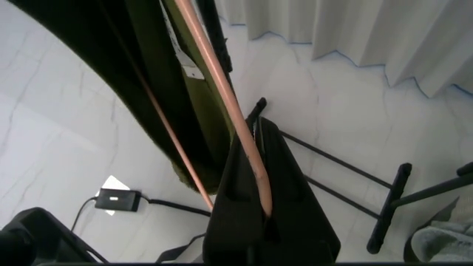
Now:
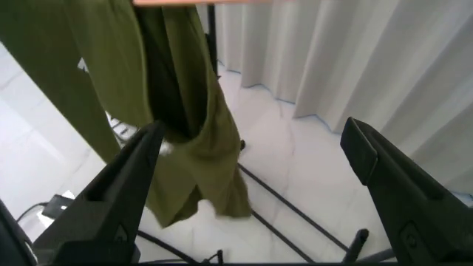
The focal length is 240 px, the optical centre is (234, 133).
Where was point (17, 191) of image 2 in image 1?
[68, 191]
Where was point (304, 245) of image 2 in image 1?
[345, 190]
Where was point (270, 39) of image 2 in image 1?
out of view
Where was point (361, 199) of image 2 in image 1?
[398, 133]
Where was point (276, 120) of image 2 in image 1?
[294, 68]
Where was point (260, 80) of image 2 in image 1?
[268, 28]
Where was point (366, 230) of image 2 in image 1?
[409, 164]
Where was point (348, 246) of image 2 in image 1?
[391, 183]
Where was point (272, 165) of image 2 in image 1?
[298, 116]
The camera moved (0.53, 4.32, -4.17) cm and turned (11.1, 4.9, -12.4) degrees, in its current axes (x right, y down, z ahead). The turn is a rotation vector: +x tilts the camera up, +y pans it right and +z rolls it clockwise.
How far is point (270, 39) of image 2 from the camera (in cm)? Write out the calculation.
In image 1: out of view, so can't triangulate
Depth ≈ 131.6 cm
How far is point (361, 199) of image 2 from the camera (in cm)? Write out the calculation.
In image 1: (398, 133)
Lens distortion: small
Corrected for the turn = (398, 133) rotated by (-11.1, -4.9, 12.4) degrees = (366, 211)
Shift in y = 211 - 199 = 12 px
Pixels from centre = 211 - 133 = 78 px
Depth = (focal length * move down - pixels from centre * move ahead) / shift = (240 * 4.32 - 78 * (-4.17)) / 12 = (1036.8 - (-325.26)) / 12 = 1362.06 / 12 = 113.5 cm
